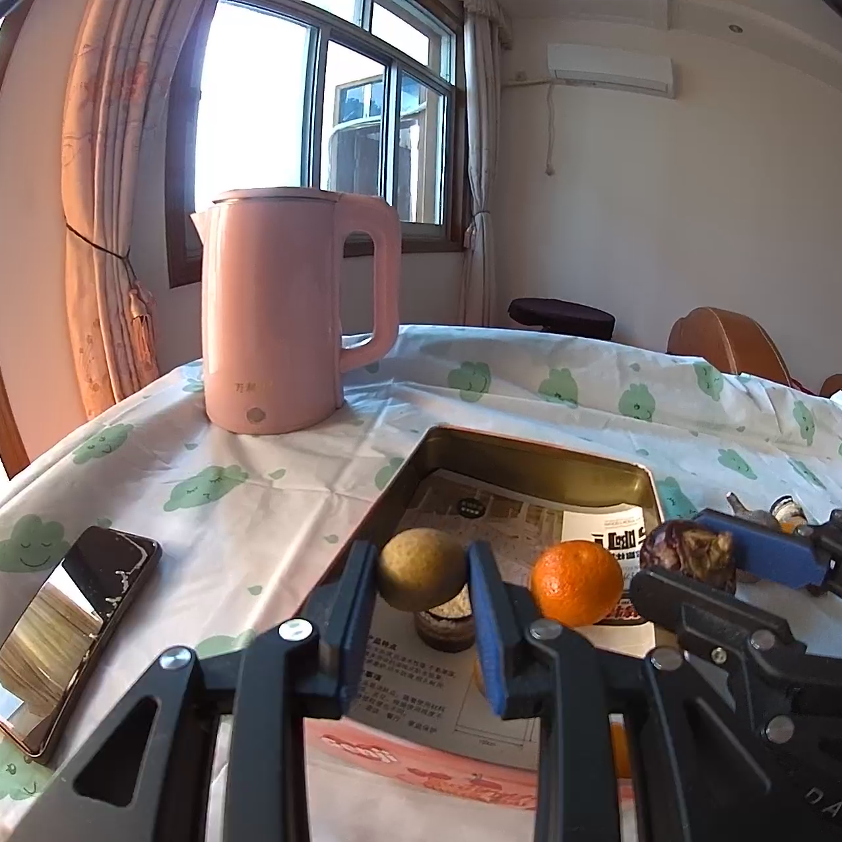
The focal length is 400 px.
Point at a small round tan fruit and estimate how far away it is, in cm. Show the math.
Location: (423, 561)
Edge pixels: (416, 529), (426, 609)
Apparent size = sqrt((426 - 416)**2 + (609 - 529)**2) = 81 px
Actual size ~ 2.4 cm
Distance from the camera = focal length * actual size / apparent size = 400 * 2.4 / 81 = 11.9 cm
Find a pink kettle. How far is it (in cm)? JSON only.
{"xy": [276, 361], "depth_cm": 32.2}
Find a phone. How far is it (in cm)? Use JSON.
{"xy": [107, 561], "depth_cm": 18.2}
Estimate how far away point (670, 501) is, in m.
0.272
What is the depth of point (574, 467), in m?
0.249
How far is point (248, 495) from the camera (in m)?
0.265
